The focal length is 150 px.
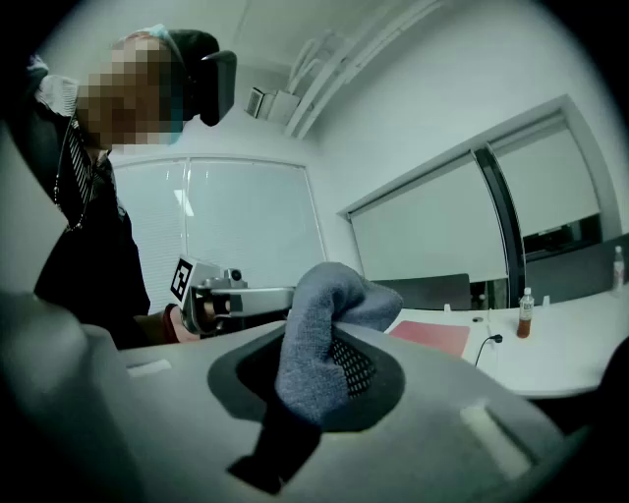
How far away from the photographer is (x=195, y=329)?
0.445 feet

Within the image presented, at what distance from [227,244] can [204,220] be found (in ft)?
0.914

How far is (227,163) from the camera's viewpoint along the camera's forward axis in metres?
1.183

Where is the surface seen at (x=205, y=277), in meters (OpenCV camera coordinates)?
(-0.149, 0.039, 0.175)

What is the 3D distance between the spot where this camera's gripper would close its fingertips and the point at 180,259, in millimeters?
196

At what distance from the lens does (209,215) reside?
1.049m

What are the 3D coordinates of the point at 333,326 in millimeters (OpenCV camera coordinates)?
(13, 52, 92)

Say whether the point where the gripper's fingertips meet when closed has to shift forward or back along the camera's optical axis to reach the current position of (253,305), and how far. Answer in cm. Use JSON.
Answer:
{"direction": "forward", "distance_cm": 4.1}

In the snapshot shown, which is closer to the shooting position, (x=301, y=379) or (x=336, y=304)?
(x=301, y=379)

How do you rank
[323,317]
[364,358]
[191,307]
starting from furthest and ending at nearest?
[191,307] → [323,317] → [364,358]

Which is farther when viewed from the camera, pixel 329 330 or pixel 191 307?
pixel 191 307

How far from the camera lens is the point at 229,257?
1.061m

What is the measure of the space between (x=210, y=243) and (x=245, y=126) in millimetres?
1418

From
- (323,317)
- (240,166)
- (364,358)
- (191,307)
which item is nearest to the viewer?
(364,358)

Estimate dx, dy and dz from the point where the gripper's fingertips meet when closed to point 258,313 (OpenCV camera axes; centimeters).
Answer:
(-5.2, 1.6, 3.9)

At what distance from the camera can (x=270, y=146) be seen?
140.8cm

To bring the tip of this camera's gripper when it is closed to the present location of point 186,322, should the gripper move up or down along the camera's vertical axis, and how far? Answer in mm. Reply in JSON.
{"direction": "down", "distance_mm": 39}

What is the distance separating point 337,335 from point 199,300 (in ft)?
0.546

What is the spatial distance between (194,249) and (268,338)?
126.1 cm

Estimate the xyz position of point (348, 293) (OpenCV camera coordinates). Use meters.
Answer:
(0.024, 0.032, 0.103)

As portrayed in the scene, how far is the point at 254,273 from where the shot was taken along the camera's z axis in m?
1.118

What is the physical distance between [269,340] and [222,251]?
119.5cm

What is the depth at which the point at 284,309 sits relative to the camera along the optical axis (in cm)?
14.8

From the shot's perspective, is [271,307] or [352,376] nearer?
[352,376]

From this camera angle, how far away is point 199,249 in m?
0.974

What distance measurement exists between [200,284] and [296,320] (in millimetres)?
159

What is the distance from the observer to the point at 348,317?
105mm
